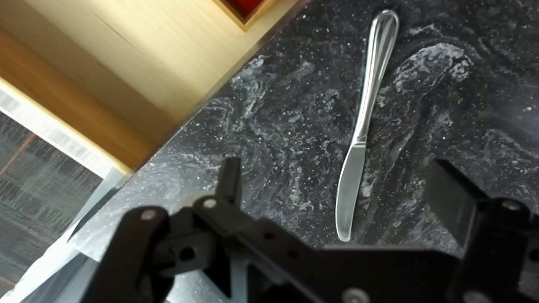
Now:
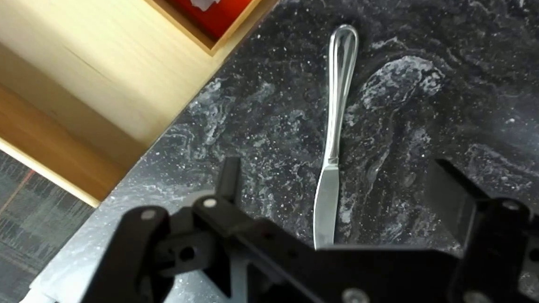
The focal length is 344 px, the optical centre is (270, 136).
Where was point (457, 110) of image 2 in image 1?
[480, 97]
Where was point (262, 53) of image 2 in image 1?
[305, 33]
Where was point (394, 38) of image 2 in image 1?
[431, 25]
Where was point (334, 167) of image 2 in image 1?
[361, 145]
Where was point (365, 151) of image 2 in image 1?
[391, 131]
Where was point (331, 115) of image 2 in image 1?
[365, 97]
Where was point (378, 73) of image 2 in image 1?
[412, 58]
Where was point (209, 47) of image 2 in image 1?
[243, 22]
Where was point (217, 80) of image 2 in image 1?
[260, 56]
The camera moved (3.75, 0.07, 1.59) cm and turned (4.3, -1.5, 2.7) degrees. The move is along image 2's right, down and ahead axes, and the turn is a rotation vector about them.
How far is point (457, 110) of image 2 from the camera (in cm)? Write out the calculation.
Match in image 1: (480, 97)
Lens distortion: small
Without the rotation = (480, 97) rotated by (-4.3, 1.5, -2.7) degrees = (490, 112)
Parallax in x = 490 − 457 = 33 px
Pixels from centre = 490 − 270 = 220 px
Depth = (focal length × move right − pixels from centre × move ahead) ÷ parallax = (344 × 3.75 − 220 × 1.59) ÷ 33 = (1290 − 349.8) ÷ 33 = 940.2 ÷ 33 = 28.5 cm
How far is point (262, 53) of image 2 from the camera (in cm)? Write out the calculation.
Match in image 1: (305, 33)
Lens distortion: small
Without the rotation = (305, 33) rotated by (-4.3, 1.5, -2.7) degrees = (309, 59)
Parallax in x = 309 − 262 = 47 px
Pixels from centre = 309 − 270 = 39 px
Depth = (focal length × move right − pixels from centre × move ahead) ÷ parallax = (344 × 3.75 − 39 × 1.59) ÷ 47 = (1290 − 62.01) ÷ 47 = 1227.99 ÷ 47 = 26.1 cm
